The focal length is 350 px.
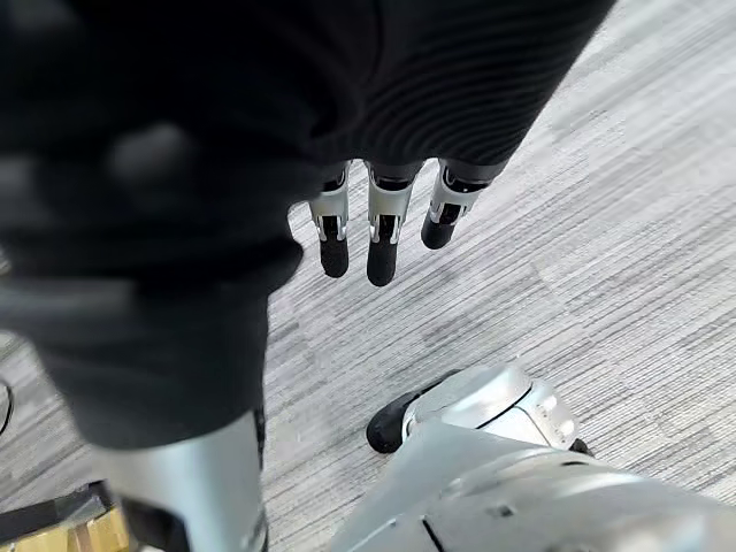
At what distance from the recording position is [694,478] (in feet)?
1.362

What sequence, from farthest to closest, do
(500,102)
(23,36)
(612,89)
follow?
1. (612,89)
2. (500,102)
3. (23,36)

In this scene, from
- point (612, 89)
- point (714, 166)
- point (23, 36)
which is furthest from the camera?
point (612, 89)

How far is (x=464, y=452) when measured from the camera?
19.6 cm

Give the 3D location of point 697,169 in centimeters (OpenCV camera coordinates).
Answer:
(47.3, -16.5, 47.6)

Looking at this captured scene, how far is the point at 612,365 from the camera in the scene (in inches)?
18.24

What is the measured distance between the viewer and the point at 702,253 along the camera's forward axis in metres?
0.458

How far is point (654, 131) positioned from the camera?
50.0cm

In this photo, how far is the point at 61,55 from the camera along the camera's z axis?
0.100ft

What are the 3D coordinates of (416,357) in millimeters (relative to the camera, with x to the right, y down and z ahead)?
(91, 106, 538)

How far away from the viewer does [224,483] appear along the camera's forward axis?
6.1 cm

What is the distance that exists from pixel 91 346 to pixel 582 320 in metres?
0.560

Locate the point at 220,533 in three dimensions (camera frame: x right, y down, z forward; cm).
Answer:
(-2.5, 4.4, 6.2)

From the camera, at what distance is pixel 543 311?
49.9 centimetres

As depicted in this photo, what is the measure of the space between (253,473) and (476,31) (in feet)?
0.279

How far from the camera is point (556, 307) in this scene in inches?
19.49

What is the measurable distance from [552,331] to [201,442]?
529 millimetres

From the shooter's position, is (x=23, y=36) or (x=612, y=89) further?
(x=612, y=89)

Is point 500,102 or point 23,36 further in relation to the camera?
point 500,102

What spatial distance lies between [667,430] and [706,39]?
0.575 metres

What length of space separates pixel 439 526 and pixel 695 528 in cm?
7.9

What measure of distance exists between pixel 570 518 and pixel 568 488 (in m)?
0.017

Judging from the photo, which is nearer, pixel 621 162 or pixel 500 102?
pixel 500 102
